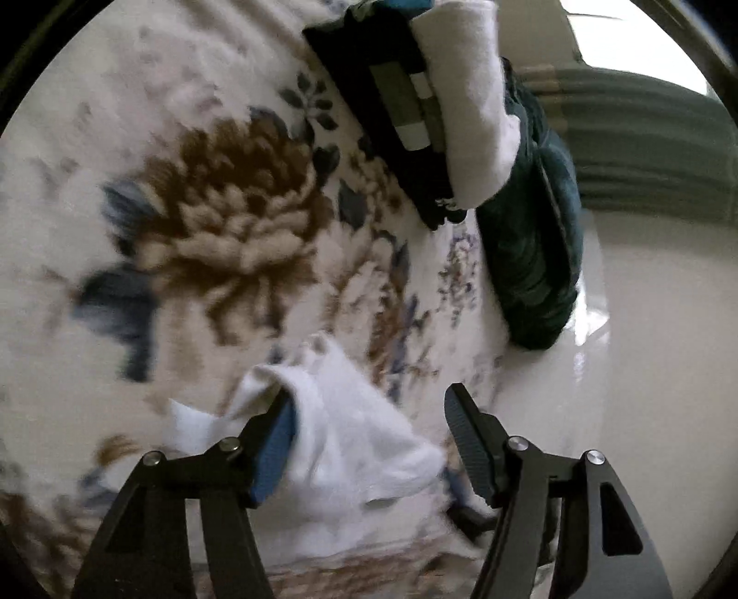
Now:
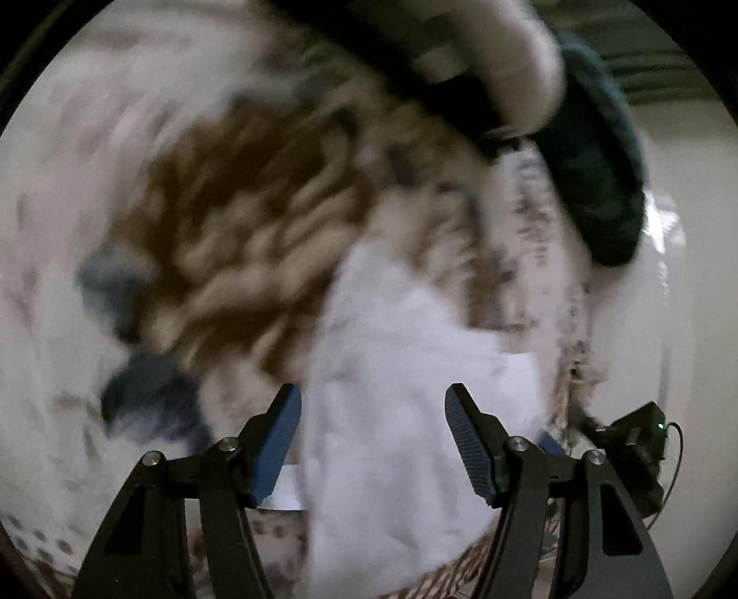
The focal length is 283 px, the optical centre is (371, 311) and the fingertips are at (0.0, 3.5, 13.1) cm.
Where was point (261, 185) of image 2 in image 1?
[250, 185]
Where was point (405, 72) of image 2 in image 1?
[386, 134]
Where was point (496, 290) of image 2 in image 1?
[406, 333]
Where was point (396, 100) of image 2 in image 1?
[366, 155]
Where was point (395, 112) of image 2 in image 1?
[362, 164]
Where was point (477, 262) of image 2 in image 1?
[388, 301]
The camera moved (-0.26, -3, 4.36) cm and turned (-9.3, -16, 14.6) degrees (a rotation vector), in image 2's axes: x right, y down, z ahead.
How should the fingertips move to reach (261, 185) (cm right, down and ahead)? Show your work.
Same point in image 1: (250, 185)
Lens distortion: too large to triangulate
Depth ≈ 12.1 cm
Right of the camera ≈ -5.3 cm
Down from the camera ≈ -6.1 cm
From the fingertips = (right, down, depth) − fingertips = (-5.3, -6.1, 12.1) − (0.0, 3.5, 13.1) = (-5.3, -9.6, -1.0) cm
Between the fingers? no
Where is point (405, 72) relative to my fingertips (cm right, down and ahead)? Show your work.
Same point in image 1: (386, 134)
Lens distortion: too large to triangulate
Depth ≈ 17.1 cm
Right of the camera ≈ 2.9 cm
Down from the camera ≈ -19.9 cm
From the fingertips = (right, down, depth) − fingertips = (2.9, -19.9, 17.1) − (0.0, 3.5, 13.1) = (2.9, -23.4, 4.0) cm
Between the fingers? no
